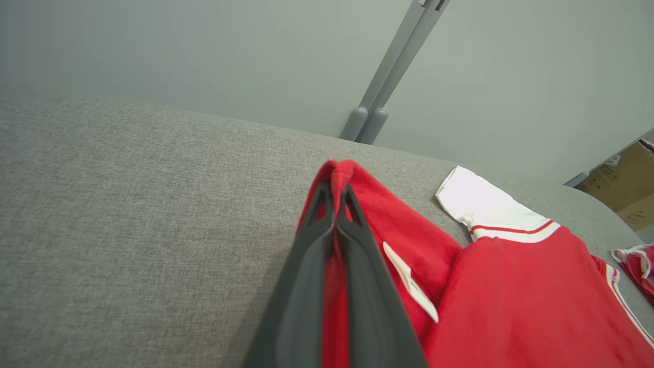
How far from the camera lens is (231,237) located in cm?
14.0

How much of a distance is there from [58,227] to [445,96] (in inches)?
24.16

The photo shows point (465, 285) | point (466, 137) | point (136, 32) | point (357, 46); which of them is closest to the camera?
point (465, 285)

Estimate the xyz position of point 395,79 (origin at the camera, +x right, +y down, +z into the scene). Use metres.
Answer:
(0.140, -0.199, 0.496)

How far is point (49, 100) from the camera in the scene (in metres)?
0.156

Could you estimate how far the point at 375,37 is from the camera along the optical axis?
419 mm

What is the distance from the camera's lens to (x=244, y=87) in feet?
1.442

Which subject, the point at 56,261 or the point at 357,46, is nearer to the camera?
the point at 56,261

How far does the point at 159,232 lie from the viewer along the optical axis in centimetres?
12.9

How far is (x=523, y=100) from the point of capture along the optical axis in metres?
0.571

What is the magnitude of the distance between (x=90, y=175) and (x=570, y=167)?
1.150m

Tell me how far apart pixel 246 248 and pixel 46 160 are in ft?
0.398

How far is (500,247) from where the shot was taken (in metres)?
0.209

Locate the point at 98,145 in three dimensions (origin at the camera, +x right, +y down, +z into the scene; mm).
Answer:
(-138, -21, 148)

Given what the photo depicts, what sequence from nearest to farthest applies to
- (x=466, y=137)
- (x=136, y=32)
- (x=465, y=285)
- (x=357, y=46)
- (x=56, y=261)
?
1. (x=56, y=261)
2. (x=465, y=285)
3. (x=136, y=32)
4. (x=357, y=46)
5. (x=466, y=137)

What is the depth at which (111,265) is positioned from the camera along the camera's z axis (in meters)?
0.112

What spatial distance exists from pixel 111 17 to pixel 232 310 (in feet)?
1.350

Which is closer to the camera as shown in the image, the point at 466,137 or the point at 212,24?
the point at 212,24

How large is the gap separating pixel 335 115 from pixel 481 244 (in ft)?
1.272

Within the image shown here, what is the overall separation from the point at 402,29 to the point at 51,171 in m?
0.476

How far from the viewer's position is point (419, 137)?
0.628 metres

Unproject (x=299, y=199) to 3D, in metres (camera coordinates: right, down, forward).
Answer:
(-0.018, 0.014, 0.175)
